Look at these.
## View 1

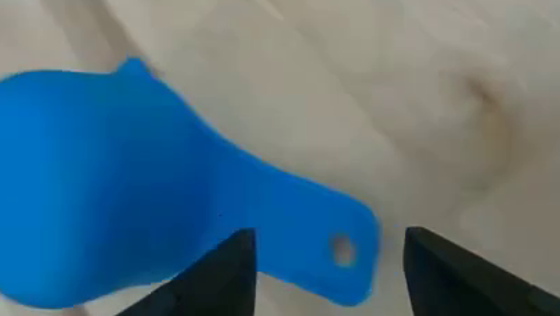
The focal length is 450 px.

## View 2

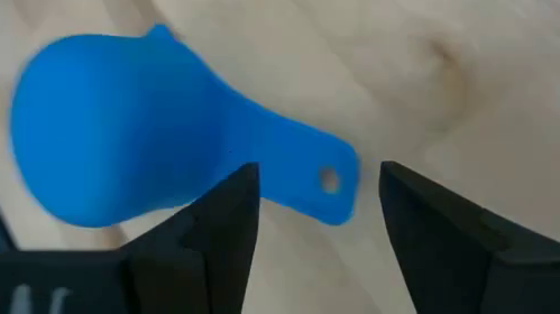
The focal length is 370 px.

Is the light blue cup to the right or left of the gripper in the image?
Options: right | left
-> left
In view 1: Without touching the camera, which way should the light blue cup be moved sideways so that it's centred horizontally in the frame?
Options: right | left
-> right
